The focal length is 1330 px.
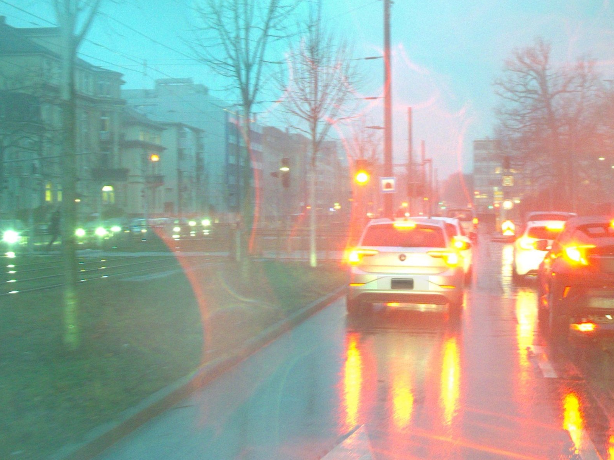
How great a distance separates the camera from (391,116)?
162ft

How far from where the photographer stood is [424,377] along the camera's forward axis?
1882 centimetres

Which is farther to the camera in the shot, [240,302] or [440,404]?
[240,302]

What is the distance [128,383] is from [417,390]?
8460 millimetres

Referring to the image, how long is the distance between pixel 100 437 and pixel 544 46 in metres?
62.2

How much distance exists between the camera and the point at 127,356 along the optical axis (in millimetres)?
12940

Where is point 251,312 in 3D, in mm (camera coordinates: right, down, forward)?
(-771, 1135, 18452)

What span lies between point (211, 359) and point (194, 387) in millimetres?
1627

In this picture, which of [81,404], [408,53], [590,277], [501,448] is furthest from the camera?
[408,53]

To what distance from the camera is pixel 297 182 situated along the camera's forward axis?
159ft

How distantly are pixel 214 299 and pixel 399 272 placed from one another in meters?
4.00

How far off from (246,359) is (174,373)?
166 cm

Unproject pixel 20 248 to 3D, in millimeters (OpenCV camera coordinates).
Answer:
(-10192, 659, 47189)

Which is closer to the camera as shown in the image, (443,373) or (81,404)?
(81,404)

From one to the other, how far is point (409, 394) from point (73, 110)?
25.8 ft

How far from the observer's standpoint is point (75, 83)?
1275cm

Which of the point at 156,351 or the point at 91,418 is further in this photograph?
the point at 156,351

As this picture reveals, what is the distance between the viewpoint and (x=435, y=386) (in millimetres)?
18807

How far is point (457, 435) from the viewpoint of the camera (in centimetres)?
1863

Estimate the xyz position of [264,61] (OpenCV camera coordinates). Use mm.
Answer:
(-727, -2883, 22820)

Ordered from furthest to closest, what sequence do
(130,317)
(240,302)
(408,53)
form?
(408,53) → (240,302) → (130,317)

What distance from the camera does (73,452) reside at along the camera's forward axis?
7760 mm

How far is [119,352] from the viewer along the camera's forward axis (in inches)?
516
